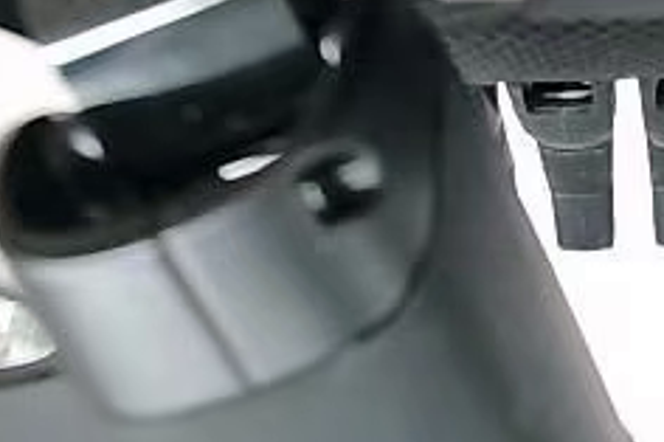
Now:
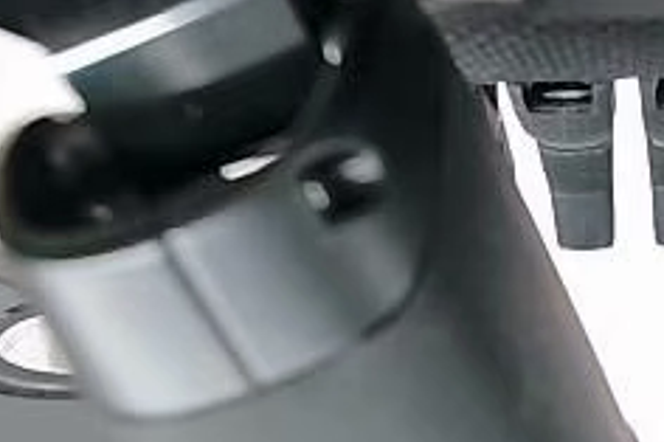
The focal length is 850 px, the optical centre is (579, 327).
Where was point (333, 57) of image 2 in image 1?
on the gripper
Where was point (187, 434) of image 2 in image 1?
on the gripper
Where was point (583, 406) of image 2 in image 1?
on the gripper
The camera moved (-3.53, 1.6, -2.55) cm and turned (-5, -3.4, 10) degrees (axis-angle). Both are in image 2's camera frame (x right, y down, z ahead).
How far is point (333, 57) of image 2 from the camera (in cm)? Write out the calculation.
Match in image 1: it moves with the camera, so can't triangulate
Depth by eye ≈ 5.0 cm
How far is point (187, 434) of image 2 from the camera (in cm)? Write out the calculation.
Match in image 1: it moves with the camera, so can't triangulate
Depth by eye ≈ 4.8 cm
